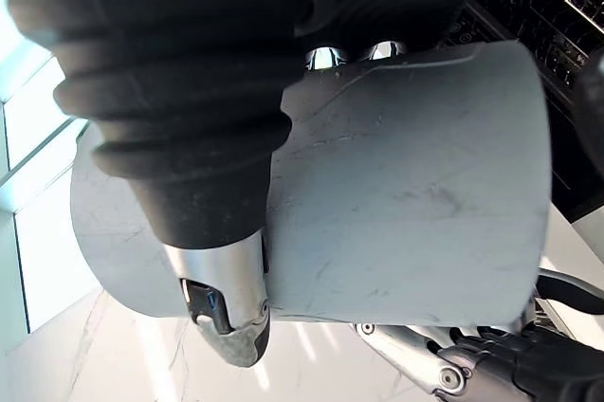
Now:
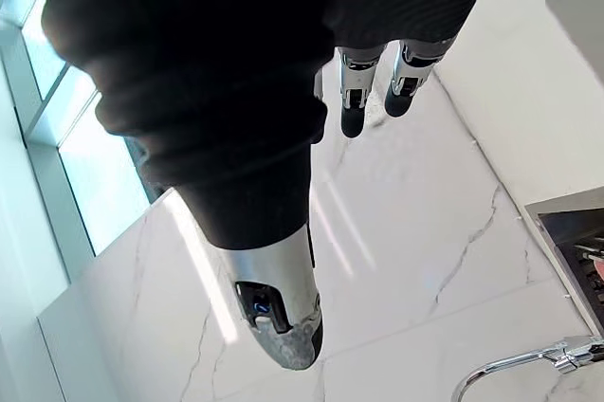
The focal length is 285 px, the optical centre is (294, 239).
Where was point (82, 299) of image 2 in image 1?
[5, 379]
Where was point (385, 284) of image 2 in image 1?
[351, 358]
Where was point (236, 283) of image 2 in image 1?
on the gripper
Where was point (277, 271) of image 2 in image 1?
moved
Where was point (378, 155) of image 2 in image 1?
hidden
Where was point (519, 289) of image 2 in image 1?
hidden
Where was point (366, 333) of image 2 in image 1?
out of view
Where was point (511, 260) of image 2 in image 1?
hidden
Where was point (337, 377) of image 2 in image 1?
out of view
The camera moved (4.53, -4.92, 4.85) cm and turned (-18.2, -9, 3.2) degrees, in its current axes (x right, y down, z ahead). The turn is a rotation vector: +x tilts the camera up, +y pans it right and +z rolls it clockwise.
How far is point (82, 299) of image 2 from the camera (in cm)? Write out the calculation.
Same point in image 1: (5, 379)
Lens distortion: too large to triangulate
Estimated depth ≈ 104.0 cm
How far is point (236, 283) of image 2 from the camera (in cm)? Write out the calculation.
Same point in image 1: it moves with the camera, so can't triangulate
Estimated depth ≈ 7.7 cm
